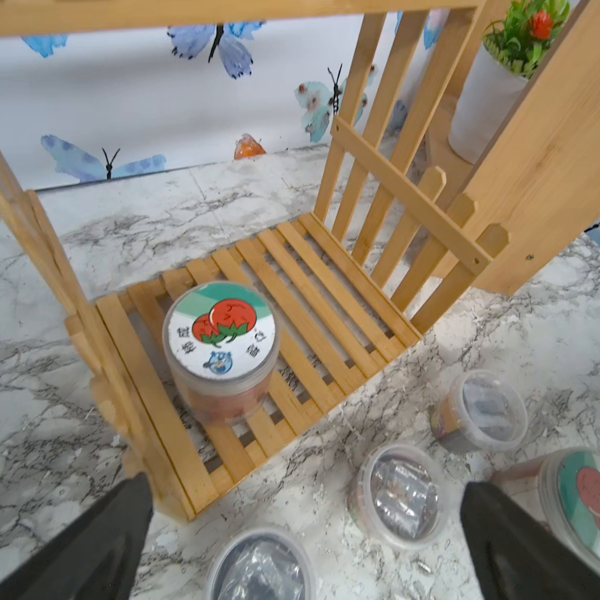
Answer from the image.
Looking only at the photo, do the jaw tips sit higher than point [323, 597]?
Yes.
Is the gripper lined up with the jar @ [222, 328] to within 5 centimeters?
no
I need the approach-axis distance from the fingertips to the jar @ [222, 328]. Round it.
Roughly 14 centimeters.
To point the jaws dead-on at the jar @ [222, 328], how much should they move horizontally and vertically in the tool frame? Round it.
6 centimeters to the left, 3 centimeters down.
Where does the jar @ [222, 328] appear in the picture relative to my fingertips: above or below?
Above.
